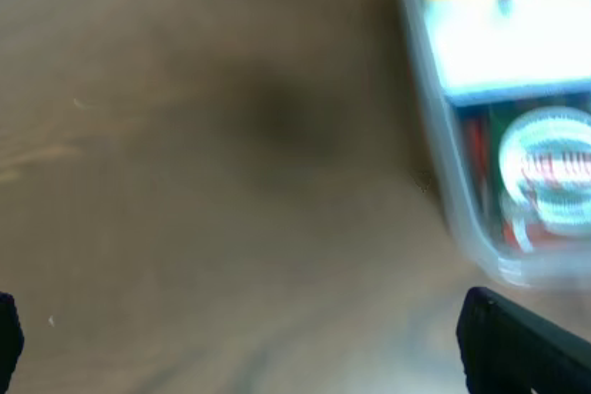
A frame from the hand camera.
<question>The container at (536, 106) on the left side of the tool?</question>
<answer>No</answer>
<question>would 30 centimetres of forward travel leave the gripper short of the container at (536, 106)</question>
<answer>No</answer>
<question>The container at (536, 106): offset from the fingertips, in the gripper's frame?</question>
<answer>17.9 centimetres to the right, 2.1 centimetres down, 18.0 centimetres forward</answer>
